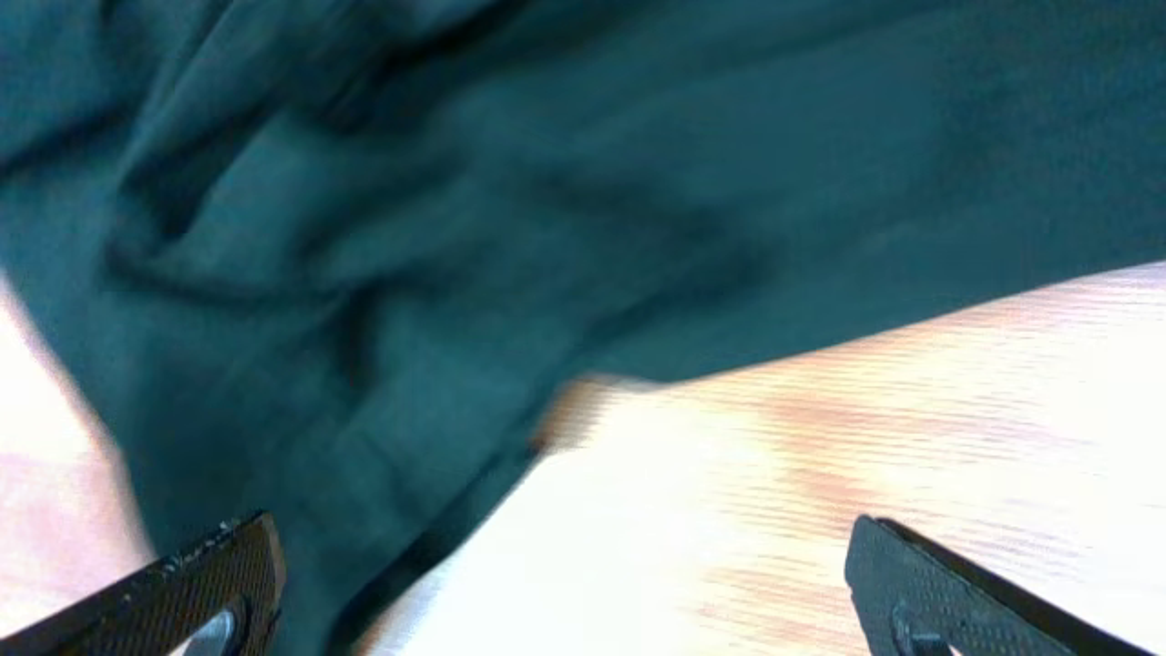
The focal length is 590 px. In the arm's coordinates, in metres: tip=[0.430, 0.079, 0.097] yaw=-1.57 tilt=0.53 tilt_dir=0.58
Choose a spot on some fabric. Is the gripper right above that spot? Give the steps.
Fabric: pixel (378, 210)
Where the gripper would land: (677, 433)
Offset right in the picture ≈ -0.112 m
Offset up in the picture ≈ 0.079 m
Picture right, in the arm's axes = (cos(yaw), sin(yaw)) = (cos(-1.57), sin(-1.57)) = (0.001, -1.000)
Picture up, in the arm's axes = (-sin(yaw), cos(yaw)) = (1.000, 0.001)
Move = offset right × picture right + offset up × picture up = -0.112 × (0.001, -1.000) + 0.079 × (1.000, 0.001) = (0.079, 0.112) m
New position = tip + move = (0.430, 0.079) + (0.079, 0.112) = (0.509, 0.191) m
Distance to move = √(0.079² + 0.112²) = 0.137 m
Lined up (within 0.02 m)? 0.137 ≥ 0.02, so no
